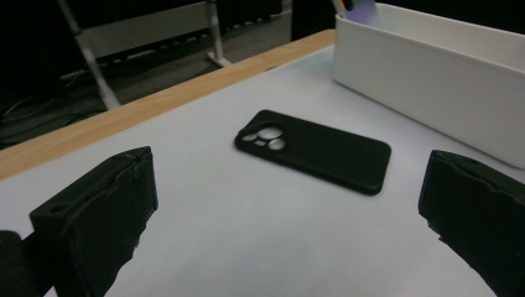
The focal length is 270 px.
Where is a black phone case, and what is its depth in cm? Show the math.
Position in the image: (344, 157)
Endpoints: (246, 125), (385, 171)
Span in the image = √((385 − 246)² + (171 − 125)²) = 146 px
Real span ≈ 15.9 cm
Distance from the camera = focal length × real span / span in the image = 270 × 15.9 / 146 = 29.4 cm
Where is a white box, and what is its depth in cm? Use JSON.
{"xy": [436, 66], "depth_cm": 28.3}
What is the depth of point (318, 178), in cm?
27.4
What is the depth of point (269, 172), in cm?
28.2
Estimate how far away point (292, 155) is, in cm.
28.6
